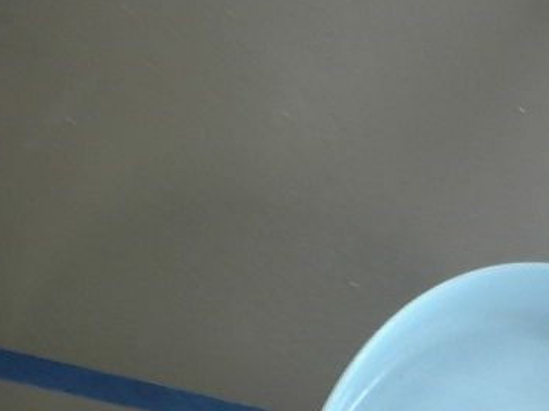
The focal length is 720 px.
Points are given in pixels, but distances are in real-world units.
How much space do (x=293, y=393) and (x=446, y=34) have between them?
216 millimetres

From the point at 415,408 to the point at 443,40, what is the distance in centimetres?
23.6

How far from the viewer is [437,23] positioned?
38.9 cm

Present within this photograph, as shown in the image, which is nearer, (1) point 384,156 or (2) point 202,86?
(2) point 202,86

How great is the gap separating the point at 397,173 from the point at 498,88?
3.69 inches

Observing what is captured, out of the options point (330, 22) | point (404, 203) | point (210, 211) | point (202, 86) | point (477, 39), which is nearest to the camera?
point (210, 211)

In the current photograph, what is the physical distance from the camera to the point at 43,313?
0.240 m

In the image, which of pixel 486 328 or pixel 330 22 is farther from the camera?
pixel 330 22

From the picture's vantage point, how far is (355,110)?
339 mm

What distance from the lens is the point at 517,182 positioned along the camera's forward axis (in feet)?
1.195

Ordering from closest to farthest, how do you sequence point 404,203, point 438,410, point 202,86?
point 438,410 < point 202,86 < point 404,203

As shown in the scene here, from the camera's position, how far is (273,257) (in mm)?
288

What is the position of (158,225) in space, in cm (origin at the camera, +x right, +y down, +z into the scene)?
(-4.5, 0.8, 27.2)

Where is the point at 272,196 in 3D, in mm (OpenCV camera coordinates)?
(-1, -4, 300)

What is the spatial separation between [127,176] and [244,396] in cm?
9.5

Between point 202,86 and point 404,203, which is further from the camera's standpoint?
point 404,203

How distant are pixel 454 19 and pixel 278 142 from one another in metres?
0.144

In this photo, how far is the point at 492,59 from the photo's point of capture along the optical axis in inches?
15.57

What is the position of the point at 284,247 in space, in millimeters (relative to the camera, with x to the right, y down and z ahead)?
(4, 17, 292)

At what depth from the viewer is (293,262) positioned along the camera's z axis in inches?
11.46

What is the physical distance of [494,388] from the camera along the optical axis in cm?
21.5

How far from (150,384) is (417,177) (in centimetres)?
16.1

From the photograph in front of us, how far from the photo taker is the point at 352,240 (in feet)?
1.010
